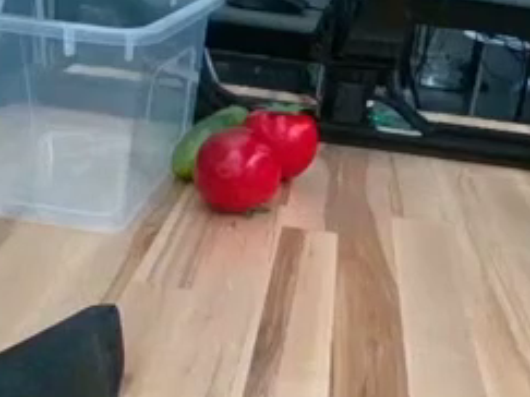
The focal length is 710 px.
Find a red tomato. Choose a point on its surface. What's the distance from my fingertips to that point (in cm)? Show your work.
Where the fingertips would meet: pixel (380, 334), depth ≈ 10.9 cm
Red tomato: pixel (238, 166), depth ≈ 53.8 cm
Forward = object depth - fingertip depth = 53.8 - 10.9 = 42.9 cm
Right of the fingertips ≈ -6.6 cm
Down from the fingertips ≈ -5.5 cm
Total distance = √(forward² + right² + down²) = √(42.9² + (-6.6)² + (-5.5)²) = 43.8 cm
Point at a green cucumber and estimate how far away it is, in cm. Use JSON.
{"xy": [184, 166], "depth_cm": 59.6}
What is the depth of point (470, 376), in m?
0.405
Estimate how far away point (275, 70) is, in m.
1.064
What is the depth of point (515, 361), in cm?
42.5
